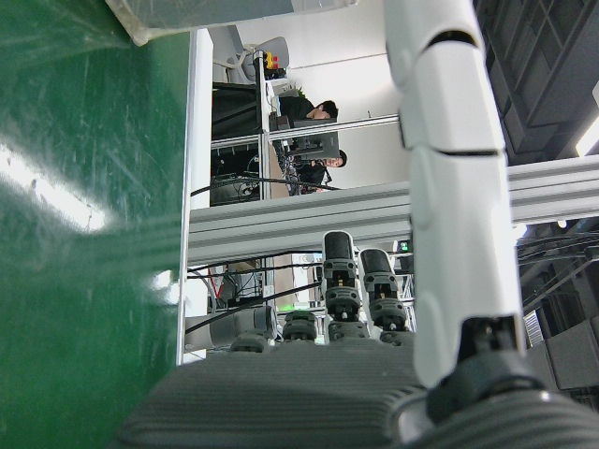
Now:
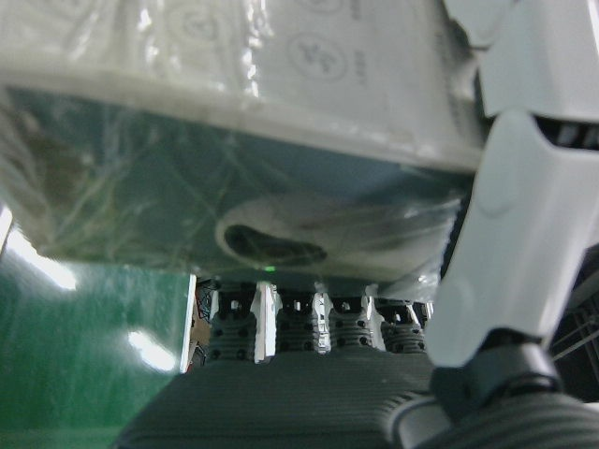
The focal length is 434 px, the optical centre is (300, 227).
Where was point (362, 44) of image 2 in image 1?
out of view
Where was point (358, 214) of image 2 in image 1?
out of view
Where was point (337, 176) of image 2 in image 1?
out of view
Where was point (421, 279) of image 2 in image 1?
out of view
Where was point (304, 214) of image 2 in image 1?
out of view
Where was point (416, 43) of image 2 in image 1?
out of view
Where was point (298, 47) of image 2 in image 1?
out of view
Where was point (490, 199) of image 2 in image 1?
moved
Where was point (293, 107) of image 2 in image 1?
out of view
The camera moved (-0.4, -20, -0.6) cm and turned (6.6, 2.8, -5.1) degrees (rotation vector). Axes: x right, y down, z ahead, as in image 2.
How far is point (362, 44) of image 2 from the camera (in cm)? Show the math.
Same point in image 1: out of view, so can't triangulate
Estimated depth ~ 12.0 cm
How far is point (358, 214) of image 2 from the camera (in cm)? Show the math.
Same point in image 1: out of view, so can't triangulate
Estimated depth ~ 13.9 cm
